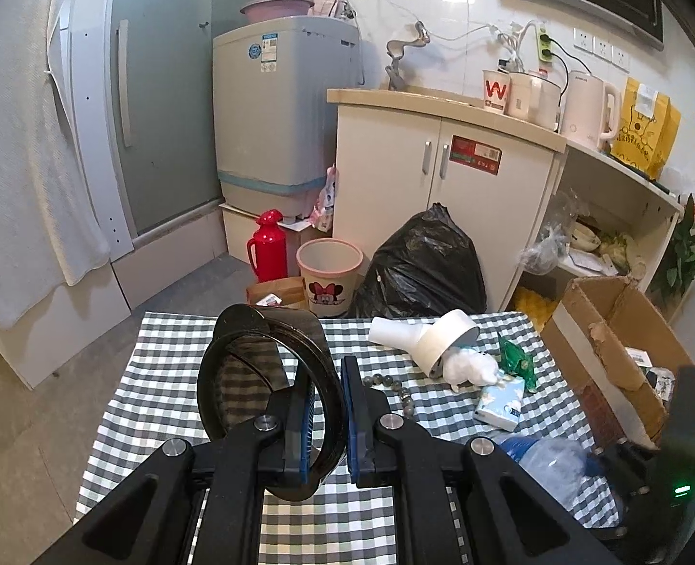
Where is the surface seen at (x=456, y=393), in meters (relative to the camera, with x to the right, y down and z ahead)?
(0.129, 0.126, 0.312)

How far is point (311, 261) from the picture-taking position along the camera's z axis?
3.584ft

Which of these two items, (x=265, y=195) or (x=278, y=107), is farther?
(x=265, y=195)

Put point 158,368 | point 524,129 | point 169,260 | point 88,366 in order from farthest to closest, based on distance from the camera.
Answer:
point 169,260 > point 88,366 > point 524,129 > point 158,368

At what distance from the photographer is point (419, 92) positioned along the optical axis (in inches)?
41.15

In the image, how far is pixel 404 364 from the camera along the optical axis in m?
0.343

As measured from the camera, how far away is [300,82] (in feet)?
2.650

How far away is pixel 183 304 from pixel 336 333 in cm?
100.6

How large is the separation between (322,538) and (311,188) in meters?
1.070

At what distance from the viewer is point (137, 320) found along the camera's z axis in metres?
1.012

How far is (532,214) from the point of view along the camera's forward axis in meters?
0.717

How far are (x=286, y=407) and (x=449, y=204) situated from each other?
0.878 m

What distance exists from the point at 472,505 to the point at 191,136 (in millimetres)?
1352

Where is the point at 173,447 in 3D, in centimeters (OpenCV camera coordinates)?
(-4.5, 4.3, 5.9)

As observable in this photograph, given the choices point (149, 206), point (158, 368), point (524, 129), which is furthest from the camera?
point (149, 206)

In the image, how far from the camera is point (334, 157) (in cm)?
108.9

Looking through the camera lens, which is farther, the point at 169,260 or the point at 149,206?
the point at 169,260

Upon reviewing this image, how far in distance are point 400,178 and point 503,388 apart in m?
0.749

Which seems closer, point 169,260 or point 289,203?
point 289,203

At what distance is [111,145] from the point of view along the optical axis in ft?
2.397

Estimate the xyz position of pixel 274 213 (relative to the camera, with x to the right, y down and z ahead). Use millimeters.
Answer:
(-251, -241, 994)

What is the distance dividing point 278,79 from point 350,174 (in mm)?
416

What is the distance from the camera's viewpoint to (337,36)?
826 millimetres
